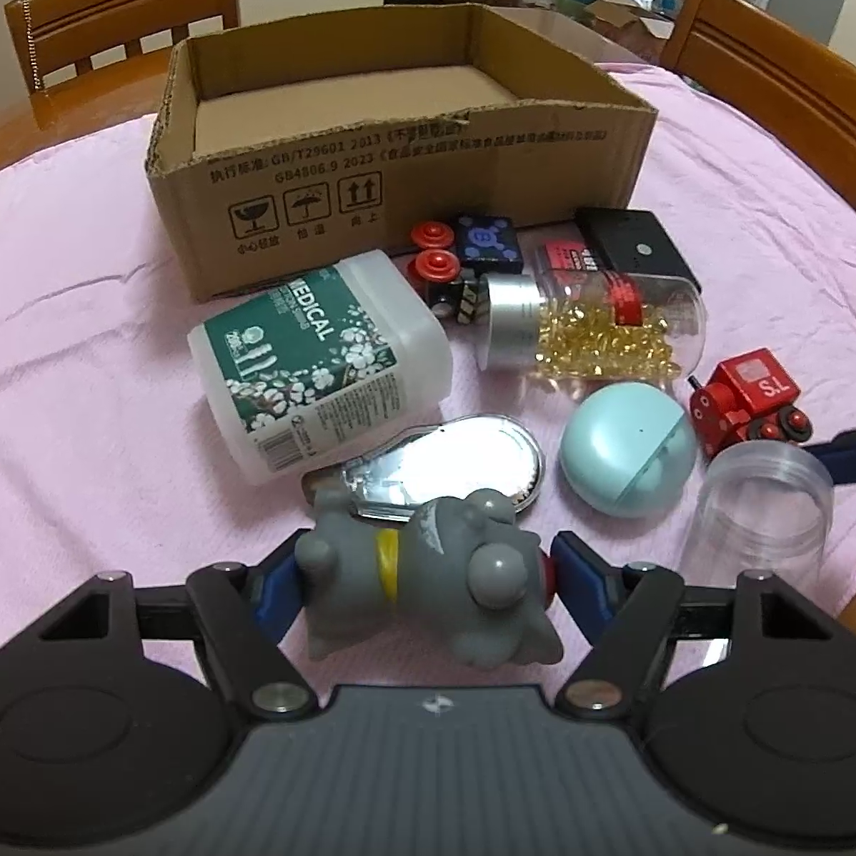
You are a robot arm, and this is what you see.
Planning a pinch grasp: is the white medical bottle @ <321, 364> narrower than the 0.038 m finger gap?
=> no
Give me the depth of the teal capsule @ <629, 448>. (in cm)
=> around 18.3 cm
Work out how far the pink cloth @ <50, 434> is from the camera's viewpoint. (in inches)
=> around 7.5 in
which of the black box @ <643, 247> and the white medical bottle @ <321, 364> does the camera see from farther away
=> the black box
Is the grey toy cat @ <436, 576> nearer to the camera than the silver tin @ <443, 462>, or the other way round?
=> the grey toy cat
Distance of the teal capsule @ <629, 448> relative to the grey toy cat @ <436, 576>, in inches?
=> around 3.7 in
